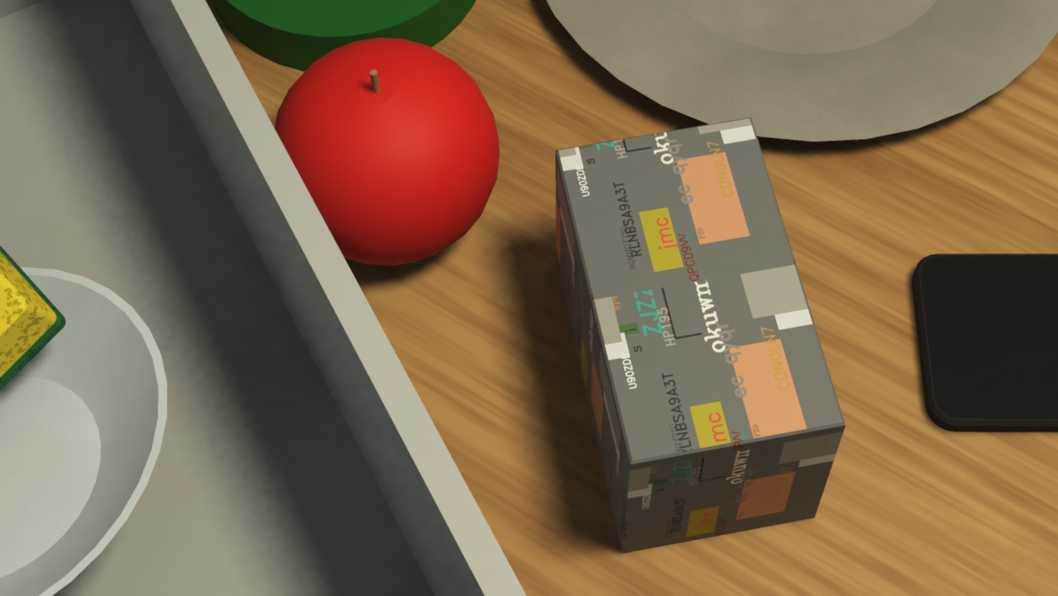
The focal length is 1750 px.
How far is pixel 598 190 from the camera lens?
1.869 feet

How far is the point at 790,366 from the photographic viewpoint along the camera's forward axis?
21.16 inches

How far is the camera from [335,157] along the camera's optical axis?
1.927 feet

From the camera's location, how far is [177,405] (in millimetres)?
615

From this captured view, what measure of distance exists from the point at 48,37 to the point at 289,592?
0.257 meters

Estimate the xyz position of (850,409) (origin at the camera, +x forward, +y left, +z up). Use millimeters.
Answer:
(613, -113, -39)

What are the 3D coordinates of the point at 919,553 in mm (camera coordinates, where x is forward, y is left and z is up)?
(587, -131, -86)

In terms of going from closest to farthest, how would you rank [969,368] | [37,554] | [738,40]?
[37,554] → [969,368] → [738,40]

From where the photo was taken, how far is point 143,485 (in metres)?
0.540

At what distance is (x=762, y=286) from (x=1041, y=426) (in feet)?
0.408

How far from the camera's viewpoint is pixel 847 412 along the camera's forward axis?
0.613 metres

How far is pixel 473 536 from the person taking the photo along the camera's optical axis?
1.525 ft

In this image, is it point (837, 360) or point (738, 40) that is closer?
point (837, 360)

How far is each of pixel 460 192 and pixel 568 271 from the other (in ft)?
0.152

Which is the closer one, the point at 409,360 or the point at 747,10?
the point at 409,360

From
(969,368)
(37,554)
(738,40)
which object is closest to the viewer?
(37,554)

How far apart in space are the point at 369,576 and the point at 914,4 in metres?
0.314

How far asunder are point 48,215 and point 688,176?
0.807 ft

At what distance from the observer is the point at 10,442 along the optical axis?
58.7cm

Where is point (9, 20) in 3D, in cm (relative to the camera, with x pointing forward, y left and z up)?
(69.9, 20.8, 11.1)

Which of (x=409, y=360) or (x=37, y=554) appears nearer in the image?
(x=37, y=554)

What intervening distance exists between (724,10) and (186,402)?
26.1 cm

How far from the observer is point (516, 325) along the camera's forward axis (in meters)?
0.632
